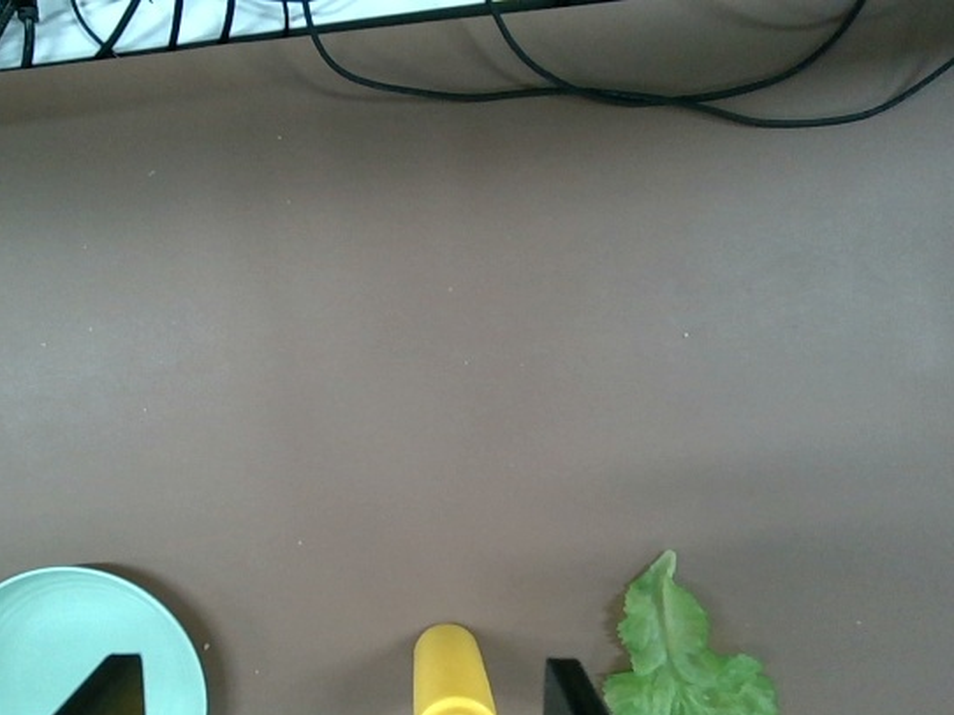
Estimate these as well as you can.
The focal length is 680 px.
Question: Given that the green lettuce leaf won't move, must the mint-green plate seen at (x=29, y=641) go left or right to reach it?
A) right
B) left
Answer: A

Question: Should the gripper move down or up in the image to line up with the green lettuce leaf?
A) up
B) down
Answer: B

